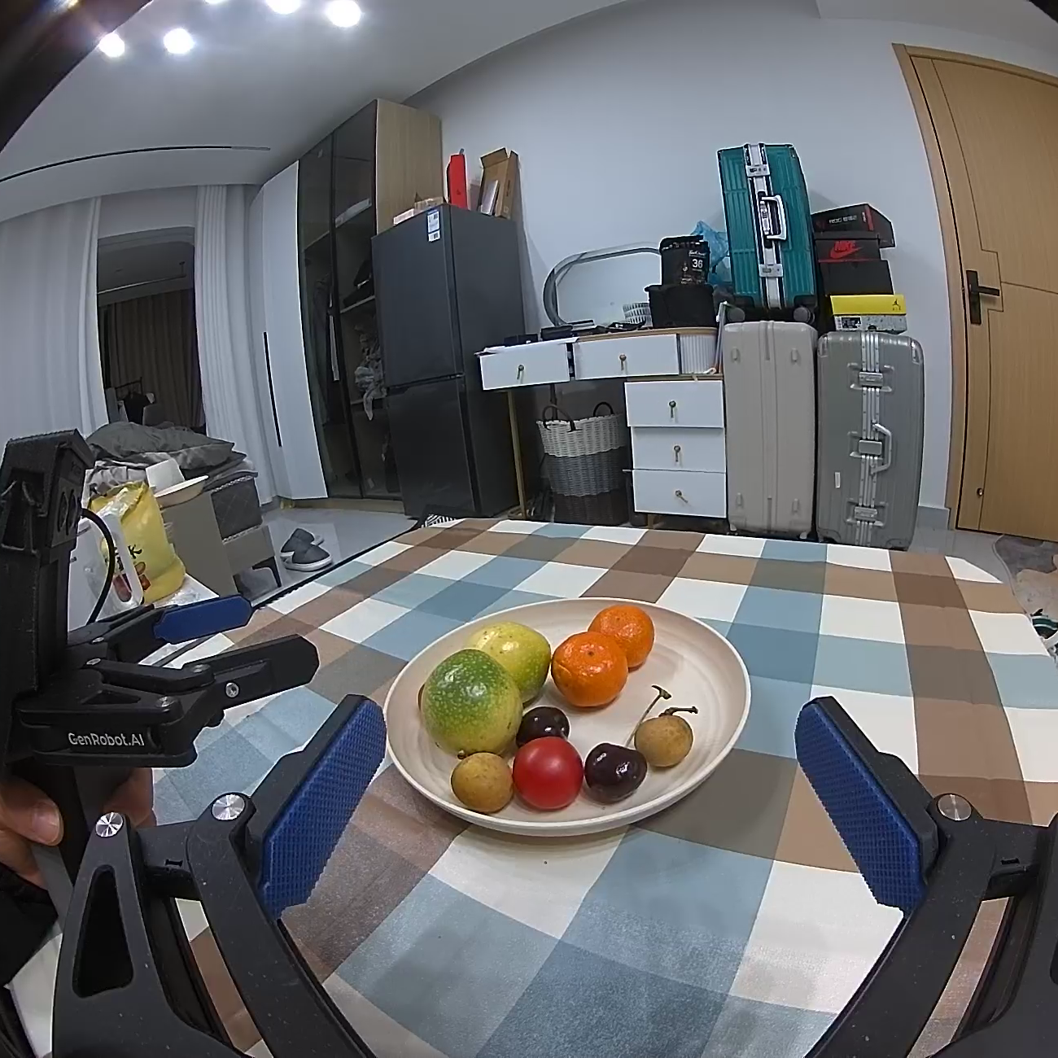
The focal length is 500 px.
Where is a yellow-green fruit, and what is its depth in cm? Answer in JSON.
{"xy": [519, 653], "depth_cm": 26.1}
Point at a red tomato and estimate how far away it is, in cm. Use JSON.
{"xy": [548, 771], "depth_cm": 19.7}
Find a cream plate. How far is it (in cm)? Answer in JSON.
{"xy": [710, 652], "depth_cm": 28.9}
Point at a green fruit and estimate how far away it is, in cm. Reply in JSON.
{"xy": [472, 701], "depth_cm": 20.9}
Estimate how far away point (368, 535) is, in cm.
227.8
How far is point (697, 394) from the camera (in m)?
1.557
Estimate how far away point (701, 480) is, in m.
1.678
